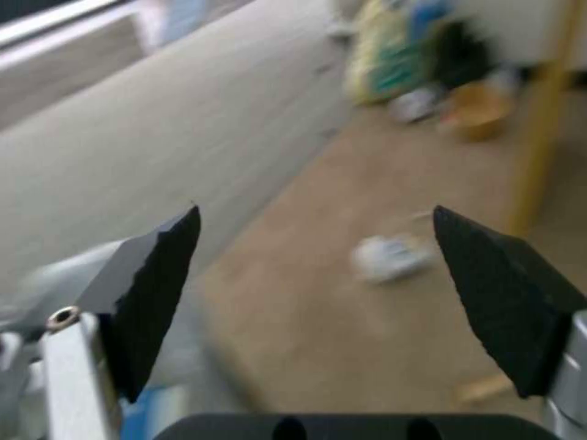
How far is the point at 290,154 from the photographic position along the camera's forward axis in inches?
40.11

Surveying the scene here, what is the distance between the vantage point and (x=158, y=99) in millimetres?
1690

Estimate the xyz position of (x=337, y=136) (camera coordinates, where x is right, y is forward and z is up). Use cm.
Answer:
(15.0, 102.6, 21.7)

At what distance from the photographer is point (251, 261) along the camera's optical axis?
737 mm

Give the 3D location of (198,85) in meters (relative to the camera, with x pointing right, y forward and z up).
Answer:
(-0.550, 1.694, 0.579)

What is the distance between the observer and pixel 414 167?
830mm

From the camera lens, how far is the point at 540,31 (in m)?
0.892

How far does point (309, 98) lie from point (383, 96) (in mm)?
342

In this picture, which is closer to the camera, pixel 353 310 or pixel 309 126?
pixel 353 310

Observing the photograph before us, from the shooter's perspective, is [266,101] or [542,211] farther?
[266,101]

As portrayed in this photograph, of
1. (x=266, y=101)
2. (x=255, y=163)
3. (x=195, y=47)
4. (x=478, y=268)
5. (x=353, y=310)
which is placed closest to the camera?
(x=478, y=268)

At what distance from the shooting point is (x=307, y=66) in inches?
60.20

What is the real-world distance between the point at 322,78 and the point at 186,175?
28.10 inches

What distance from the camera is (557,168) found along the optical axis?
2.348ft

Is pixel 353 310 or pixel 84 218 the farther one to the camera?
pixel 84 218

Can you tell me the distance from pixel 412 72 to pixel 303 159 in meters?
0.444

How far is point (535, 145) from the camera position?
0.481m

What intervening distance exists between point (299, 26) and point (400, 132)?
141.3 cm

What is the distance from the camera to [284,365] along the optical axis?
21.71 inches

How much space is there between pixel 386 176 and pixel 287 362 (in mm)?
485

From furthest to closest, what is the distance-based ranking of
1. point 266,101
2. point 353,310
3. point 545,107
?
point 266,101, point 353,310, point 545,107

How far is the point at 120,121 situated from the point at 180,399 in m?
1.436

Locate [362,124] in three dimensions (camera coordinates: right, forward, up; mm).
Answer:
(242, 1035, 250)
